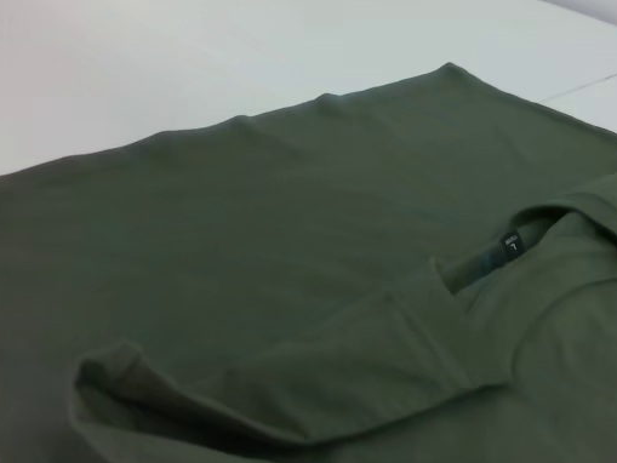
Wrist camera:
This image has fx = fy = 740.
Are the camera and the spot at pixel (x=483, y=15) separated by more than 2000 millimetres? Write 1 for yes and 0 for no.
0
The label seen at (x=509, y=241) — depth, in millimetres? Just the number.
435
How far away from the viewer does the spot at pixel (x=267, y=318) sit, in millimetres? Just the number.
372
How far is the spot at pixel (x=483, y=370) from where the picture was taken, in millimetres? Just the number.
350
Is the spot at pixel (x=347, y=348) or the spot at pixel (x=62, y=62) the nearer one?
spot at pixel (x=347, y=348)
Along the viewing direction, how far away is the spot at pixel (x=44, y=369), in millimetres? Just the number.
329
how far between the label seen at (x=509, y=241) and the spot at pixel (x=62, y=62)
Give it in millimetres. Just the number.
417
